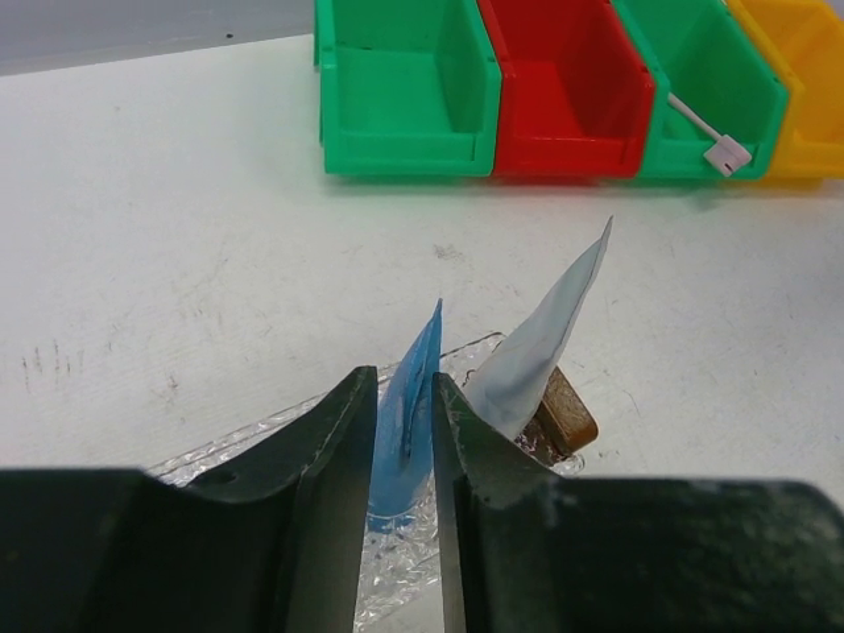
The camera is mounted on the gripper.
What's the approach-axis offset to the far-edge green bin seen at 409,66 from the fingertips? Close to 38.3 cm.
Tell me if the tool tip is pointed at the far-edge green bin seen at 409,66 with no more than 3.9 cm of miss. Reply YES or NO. NO
